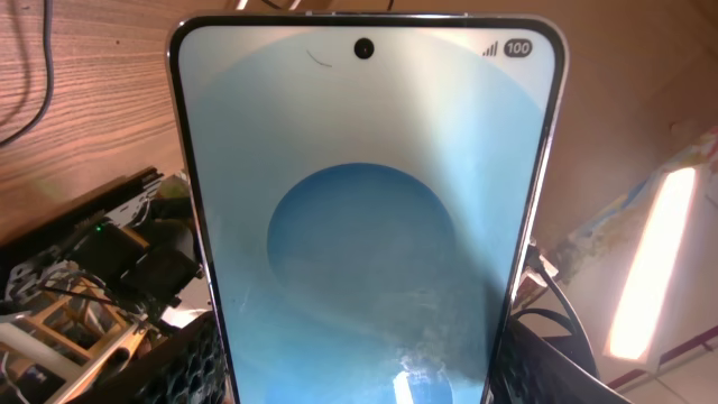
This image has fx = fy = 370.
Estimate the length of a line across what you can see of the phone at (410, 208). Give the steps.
Physical size ≈ 7.0 cm
Opposite edges: (195, 208), (533, 208)
Size in pixels = 533 - 195 = 338 px
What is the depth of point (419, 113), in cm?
6.8
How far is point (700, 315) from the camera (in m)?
2.11
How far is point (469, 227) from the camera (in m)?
0.08
